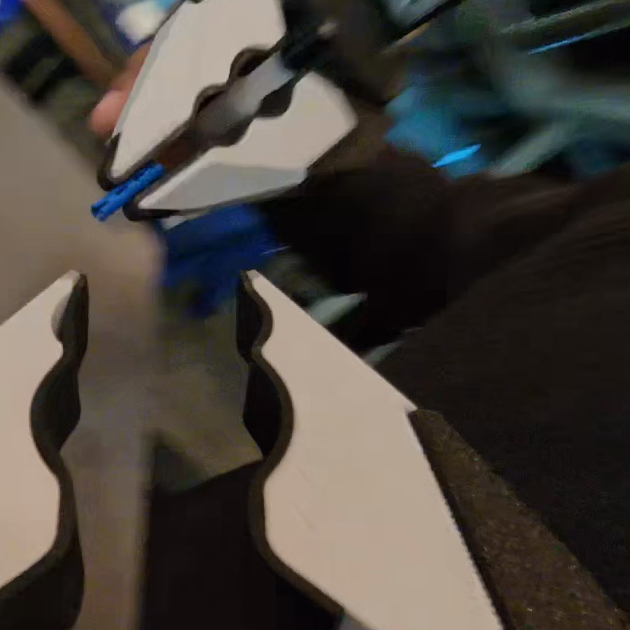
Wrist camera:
Q: Which is at less depth: the point at (x=63, y=47) or the point at (x=482, y=97)?
A: point at (x=63, y=47)
Q: Do you think the point at (x=40, y=356) or the point at (x=363, y=129) is closer to the camera?
A: point at (x=40, y=356)
Q: Of the point at (x=560, y=154) and the point at (x=367, y=202), is the latter farther from the camera?
A: No
Q: Q: distance between the point at (x=40, y=356) and the point at (x=54, y=177)? [inches] Number only.
A: 18.5
